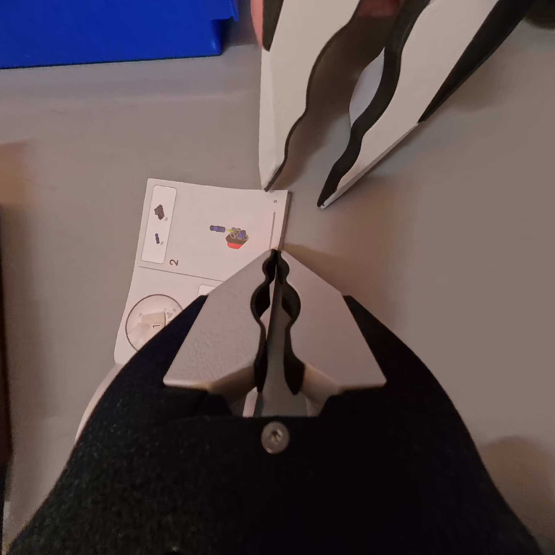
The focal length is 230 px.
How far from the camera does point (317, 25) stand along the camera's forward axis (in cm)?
8.5

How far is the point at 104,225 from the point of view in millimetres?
172

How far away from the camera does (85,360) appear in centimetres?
17.0

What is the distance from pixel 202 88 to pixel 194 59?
2.3cm

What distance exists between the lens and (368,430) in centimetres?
5.1

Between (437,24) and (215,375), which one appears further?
(437,24)

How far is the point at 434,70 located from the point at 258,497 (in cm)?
15.3

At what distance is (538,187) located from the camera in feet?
0.498

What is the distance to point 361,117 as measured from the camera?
11.9 centimetres

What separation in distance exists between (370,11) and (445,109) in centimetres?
7.9

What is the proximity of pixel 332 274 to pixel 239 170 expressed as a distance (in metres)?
0.099

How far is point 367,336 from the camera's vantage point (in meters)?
0.079

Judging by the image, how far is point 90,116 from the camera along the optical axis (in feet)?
0.574

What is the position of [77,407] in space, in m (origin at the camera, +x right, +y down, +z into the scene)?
(-0.145, 0.095, 0.169)

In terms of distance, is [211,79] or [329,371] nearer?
[329,371]

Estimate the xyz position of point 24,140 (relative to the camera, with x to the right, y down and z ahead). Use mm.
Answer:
(-193, -105, 178)

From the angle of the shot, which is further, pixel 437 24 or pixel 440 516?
pixel 437 24

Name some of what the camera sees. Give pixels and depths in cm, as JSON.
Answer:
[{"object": "open instruction booklet", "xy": [210, 228], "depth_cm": 16.6}, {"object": "blue bin", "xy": [105, 30], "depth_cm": 15.0}]
